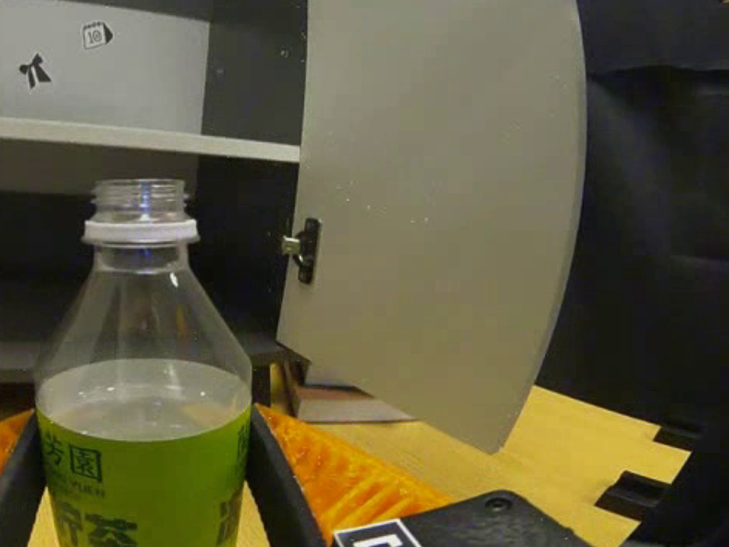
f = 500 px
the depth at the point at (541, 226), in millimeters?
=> 264 millimeters
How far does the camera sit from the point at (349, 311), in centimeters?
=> 38.1 centimeters
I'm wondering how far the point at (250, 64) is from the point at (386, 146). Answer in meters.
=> 0.261 meters
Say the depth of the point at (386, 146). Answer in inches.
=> 13.5 inches
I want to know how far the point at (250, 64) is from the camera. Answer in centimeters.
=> 49.8 centimeters
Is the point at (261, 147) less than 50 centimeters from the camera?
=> yes
